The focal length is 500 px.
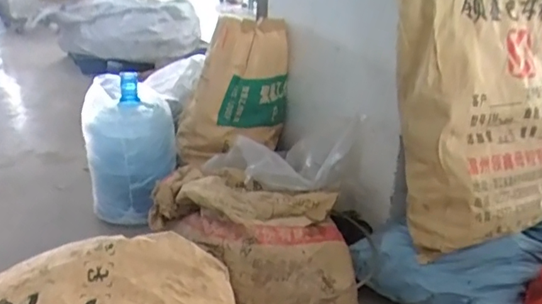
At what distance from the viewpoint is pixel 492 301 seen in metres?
1.081

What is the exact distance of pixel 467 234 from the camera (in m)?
1.091

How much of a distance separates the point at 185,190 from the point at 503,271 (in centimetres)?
74.6

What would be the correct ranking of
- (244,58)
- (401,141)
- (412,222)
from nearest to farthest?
(412,222) → (401,141) → (244,58)

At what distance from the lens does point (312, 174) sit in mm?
1278

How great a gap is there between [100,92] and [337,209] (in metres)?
0.776

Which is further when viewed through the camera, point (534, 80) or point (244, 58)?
point (244, 58)

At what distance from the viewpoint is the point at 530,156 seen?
113.2 cm

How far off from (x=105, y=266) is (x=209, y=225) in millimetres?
232

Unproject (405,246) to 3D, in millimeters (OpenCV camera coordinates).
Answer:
(331, 232, 1217)

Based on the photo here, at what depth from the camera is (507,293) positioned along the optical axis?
3.605 feet

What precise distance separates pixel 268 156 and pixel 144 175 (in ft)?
1.299

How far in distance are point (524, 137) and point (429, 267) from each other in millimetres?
366

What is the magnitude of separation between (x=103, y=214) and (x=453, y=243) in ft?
3.424

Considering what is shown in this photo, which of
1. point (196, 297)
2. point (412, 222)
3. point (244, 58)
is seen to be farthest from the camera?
point (244, 58)

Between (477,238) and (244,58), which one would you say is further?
(244,58)

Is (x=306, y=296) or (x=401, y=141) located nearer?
(x=306, y=296)

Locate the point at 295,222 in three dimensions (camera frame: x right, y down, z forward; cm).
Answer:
(5.7, 16.0, 113.2)

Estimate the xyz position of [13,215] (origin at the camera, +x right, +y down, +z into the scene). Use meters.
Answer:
(-0.790, 0.194, 1.521)

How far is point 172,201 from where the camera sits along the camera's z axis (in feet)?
4.061

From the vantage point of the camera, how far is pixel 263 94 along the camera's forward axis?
1539 mm

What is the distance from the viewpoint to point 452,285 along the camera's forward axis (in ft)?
3.633

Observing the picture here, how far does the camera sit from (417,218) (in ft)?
3.805
